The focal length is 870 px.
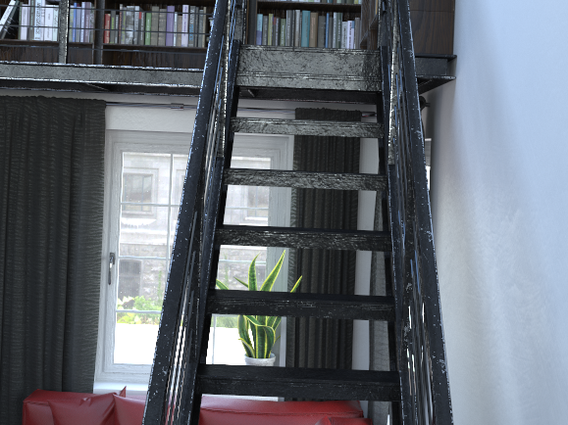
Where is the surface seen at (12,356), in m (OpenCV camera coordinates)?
(-1.64, 0.87, 5.38)

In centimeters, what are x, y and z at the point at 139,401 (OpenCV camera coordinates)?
(-80, 105, 499)

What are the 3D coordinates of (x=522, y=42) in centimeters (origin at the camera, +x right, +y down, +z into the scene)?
(64, -46, 229)

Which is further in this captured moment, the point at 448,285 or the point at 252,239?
the point at 448,285

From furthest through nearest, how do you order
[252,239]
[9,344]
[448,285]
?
[9,344] > [448,285] > [252,239]

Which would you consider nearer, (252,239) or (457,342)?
(252,239)

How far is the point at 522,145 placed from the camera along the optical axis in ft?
7.43

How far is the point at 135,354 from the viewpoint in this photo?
18.5 ft

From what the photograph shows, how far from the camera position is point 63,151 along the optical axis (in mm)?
5298

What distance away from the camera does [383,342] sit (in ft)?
15.9

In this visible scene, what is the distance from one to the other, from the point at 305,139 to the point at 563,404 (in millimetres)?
3568

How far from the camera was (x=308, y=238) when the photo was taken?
8.73 feet

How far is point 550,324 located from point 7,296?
4.14 meters

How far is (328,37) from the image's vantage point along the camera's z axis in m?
5.08

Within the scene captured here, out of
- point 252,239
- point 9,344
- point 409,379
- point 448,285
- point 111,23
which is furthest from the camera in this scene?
point 9,344

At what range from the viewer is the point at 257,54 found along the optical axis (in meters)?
3.26

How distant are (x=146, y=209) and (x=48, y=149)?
0.72 m

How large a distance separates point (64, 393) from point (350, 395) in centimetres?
336

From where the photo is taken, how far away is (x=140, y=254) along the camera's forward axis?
18.4ft

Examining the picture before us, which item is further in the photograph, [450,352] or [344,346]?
[344,346]

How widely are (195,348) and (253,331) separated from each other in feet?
10.4

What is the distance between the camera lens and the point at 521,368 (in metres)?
2.23

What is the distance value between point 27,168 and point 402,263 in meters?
3.49
